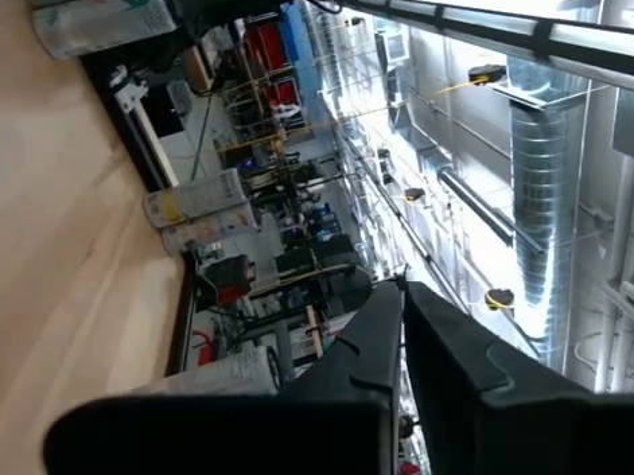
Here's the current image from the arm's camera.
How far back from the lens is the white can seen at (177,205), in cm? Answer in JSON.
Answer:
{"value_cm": 68.4}
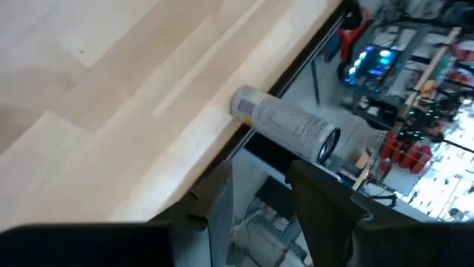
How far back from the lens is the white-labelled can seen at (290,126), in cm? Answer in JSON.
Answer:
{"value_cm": 31.1}
